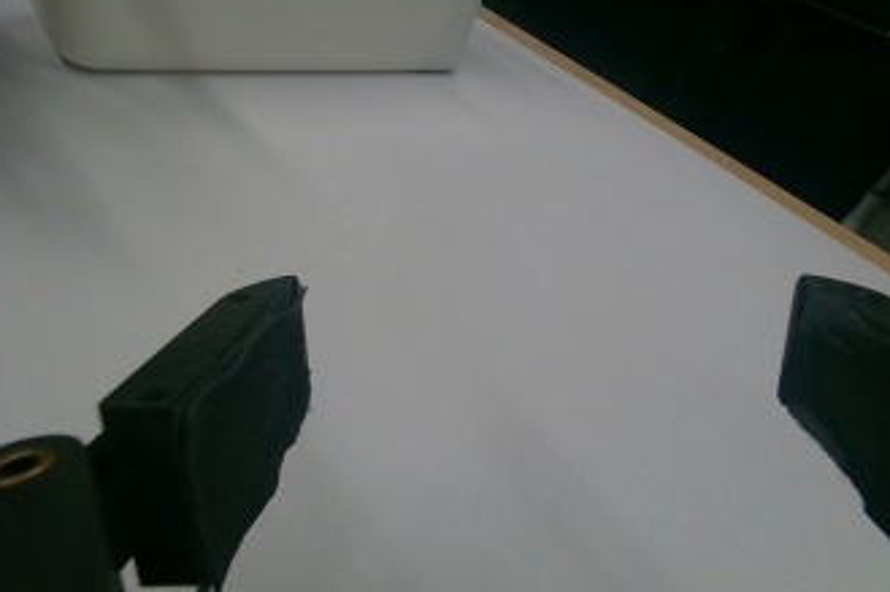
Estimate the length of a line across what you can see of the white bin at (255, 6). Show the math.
True size ≈ 26.4 cm
Opposite edges: (36, 8), (480, 8)
Apparent size = 480 - 36 = 444 px
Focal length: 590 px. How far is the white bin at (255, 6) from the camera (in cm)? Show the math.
Depth = focal length × true size / apparent size = 590 × 26.4 / 444 = 35.1 cm
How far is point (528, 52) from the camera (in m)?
0.565
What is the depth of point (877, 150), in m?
1.619
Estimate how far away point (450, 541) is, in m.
0.170
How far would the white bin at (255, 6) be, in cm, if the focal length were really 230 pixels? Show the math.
Depth = focal length × true size / apparent size = 230 × 26.4 / 444 = 13.7 cm
